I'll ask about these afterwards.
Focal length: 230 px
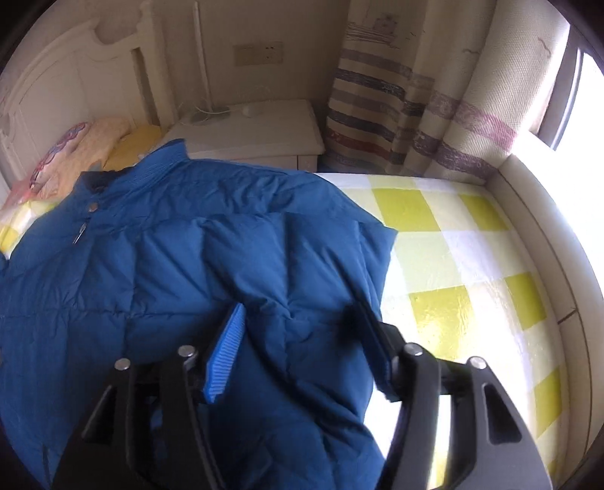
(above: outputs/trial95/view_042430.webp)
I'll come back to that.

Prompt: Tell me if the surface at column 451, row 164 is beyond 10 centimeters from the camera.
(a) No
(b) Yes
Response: (b) Yes

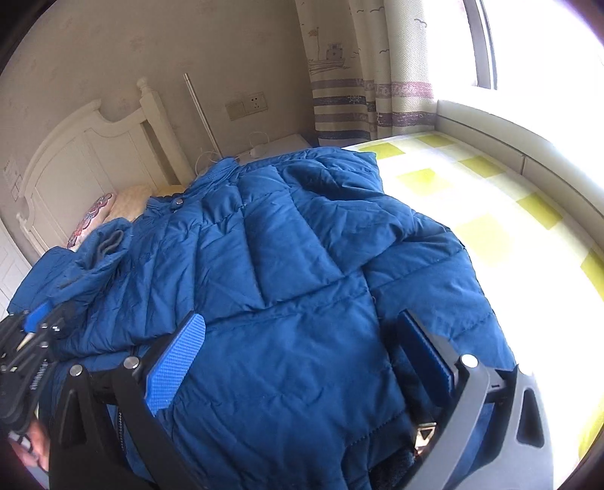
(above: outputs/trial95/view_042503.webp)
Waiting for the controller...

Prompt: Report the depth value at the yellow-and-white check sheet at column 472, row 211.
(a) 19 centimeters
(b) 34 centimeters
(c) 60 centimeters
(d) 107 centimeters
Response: (a) 19 centimeters

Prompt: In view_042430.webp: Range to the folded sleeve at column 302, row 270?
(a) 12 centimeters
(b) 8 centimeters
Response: (a) 12 centimeters

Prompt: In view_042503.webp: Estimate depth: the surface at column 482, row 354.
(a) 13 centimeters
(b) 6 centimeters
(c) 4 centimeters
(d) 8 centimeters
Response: (d) 8 centimeters

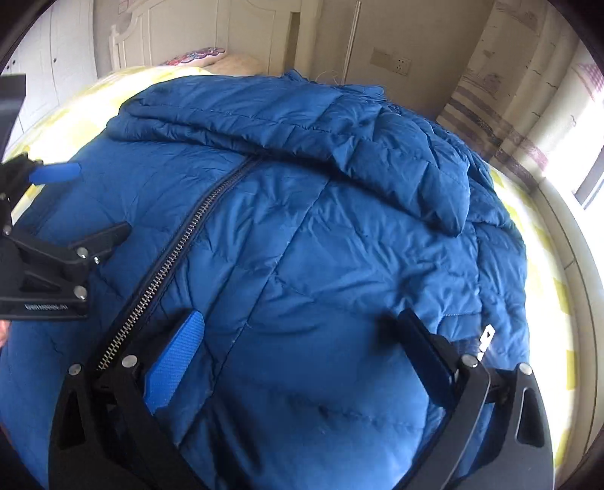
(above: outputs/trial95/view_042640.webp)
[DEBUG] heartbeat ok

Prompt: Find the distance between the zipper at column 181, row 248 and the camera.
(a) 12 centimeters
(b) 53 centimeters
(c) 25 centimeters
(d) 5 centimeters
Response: (a) 12 centimeters

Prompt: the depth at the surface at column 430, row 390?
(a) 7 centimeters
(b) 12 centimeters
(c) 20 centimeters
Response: (a) 7 centimeters

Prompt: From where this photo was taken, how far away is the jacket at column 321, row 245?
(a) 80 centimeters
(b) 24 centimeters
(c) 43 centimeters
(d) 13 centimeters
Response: (d) 13 centimeters

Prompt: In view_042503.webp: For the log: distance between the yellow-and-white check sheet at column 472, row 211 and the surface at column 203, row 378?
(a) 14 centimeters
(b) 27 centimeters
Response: (b) 27 centimeters

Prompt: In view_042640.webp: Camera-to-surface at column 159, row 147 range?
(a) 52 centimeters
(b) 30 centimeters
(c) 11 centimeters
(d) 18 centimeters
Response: (d) 18 centimeters

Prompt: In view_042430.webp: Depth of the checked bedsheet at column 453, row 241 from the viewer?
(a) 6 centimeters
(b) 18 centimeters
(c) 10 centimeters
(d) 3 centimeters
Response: (b) 18 centimeters

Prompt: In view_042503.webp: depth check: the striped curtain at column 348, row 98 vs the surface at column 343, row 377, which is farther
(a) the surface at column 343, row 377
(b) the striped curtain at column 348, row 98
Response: (b) the striped curtain at column 348, row 98

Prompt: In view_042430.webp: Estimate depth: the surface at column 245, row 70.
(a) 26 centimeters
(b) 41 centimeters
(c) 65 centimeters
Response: (c) 65 centimeters

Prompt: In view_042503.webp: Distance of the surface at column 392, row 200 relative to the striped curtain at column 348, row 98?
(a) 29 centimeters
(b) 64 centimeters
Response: (b) 64 centimeters

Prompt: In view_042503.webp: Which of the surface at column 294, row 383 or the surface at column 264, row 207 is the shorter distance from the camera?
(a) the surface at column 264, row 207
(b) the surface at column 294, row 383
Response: (b) the surface at column 294, row 383

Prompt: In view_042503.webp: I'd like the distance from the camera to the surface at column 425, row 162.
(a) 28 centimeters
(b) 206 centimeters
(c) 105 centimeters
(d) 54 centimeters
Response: (a) 28 centimeters

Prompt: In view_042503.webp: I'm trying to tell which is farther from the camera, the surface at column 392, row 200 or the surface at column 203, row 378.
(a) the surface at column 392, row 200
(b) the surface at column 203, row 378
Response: (a) the surface at column 392, row 200

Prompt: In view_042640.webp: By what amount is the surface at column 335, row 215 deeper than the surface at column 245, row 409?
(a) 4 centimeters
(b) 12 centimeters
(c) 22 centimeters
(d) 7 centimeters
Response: (d) 7 centimeters

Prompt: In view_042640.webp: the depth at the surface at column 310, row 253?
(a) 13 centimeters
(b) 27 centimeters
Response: (a) 13 centimeters

